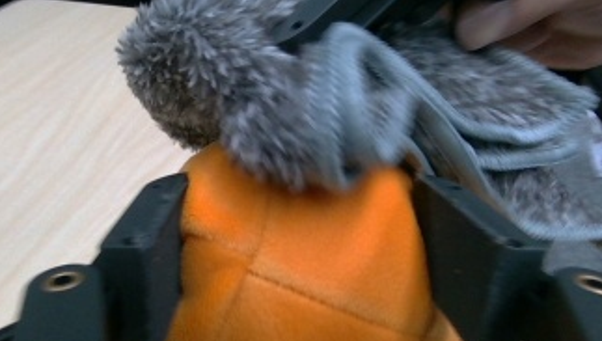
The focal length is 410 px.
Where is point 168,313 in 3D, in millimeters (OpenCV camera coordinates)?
(-26, 28, 76)

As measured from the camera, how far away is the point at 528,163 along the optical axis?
0.406 ft

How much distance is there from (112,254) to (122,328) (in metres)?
0.014

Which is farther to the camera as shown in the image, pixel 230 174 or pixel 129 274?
pixel 230 174

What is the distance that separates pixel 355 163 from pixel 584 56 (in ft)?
0.401

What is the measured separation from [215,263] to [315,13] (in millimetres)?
69

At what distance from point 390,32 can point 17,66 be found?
41.1 centimetres

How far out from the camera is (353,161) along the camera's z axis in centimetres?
10.2

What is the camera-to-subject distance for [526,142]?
0.398 ft

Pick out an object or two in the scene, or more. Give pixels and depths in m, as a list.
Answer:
- cloth [355, 103]: 0.100 m

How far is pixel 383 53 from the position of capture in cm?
11.0

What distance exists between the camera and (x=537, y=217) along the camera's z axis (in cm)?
12.5

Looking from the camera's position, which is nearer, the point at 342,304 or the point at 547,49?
the point at 342,304

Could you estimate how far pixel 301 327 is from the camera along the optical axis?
0.078 m

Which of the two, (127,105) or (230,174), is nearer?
(230,174)

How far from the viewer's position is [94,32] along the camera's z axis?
1.447 ft

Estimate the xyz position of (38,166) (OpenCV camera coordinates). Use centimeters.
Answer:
(-19.6, -0.3, 28.5)

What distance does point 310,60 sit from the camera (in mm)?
104
